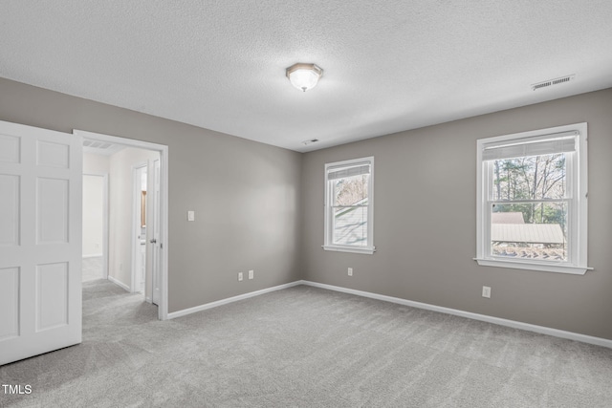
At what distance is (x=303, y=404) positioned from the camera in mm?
2031

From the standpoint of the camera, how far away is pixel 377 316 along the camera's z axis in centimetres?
381

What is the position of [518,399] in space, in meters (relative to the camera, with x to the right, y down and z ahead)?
(1.50, 1.38, 2.09)

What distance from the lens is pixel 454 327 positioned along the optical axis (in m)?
3.42

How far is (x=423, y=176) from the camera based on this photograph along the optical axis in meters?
4.20

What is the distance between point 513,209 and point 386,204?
161 centimetres

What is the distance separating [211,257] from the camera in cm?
427

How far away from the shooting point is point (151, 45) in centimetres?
221

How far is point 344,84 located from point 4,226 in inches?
129

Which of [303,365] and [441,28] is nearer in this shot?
[441,28]

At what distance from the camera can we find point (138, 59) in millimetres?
2416

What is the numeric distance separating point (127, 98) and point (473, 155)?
4.10 m

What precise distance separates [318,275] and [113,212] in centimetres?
409

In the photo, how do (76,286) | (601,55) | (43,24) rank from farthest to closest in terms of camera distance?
(76,286)
(601,55)
(43,24)

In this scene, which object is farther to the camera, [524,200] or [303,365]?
[524,200]

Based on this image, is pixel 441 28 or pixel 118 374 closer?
pixel 441 28

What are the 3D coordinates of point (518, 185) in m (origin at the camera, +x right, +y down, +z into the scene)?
(2.49, -0.21, 3.47)

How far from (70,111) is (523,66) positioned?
14.1 feet

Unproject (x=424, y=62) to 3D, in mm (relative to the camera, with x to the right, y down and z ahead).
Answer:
(977, -1170, 2455)

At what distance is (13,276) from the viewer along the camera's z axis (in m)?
2.59

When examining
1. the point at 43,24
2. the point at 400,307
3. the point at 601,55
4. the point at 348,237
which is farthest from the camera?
the point at 348,237

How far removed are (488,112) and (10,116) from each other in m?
4.98

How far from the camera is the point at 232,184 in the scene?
459 cm
